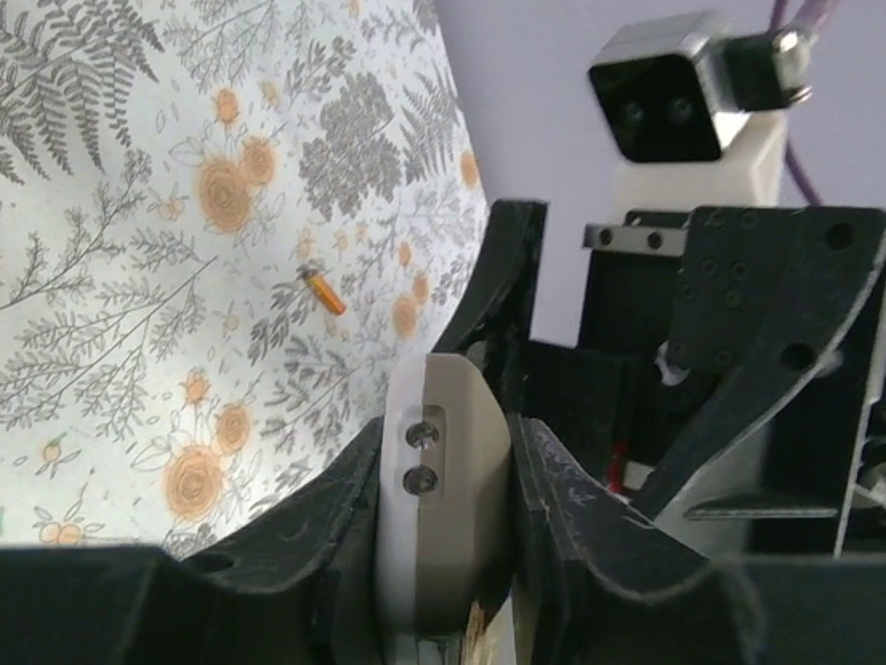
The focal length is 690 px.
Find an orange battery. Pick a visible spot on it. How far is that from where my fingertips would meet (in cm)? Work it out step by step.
Where the fingertips would meet: at (460, 432), depth ≈ 14.9 cm
Orange battery: at (310, 274), depth ≈ 49.1 cm
Forward = object depth - fingertip depth = 49.1 - 14.9 = 34.2 cm
Right of the fingertips ≈ -11.3 cm
Down from the fingertips ≈ -6.9 cm
Straight-line distance = √(forward² + right² + down²) = √(34.2² + (-11.3)² + (-6.9)²) = 36.7 cm
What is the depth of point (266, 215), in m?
0.452
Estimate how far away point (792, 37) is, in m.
0.200
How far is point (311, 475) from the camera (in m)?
0.488
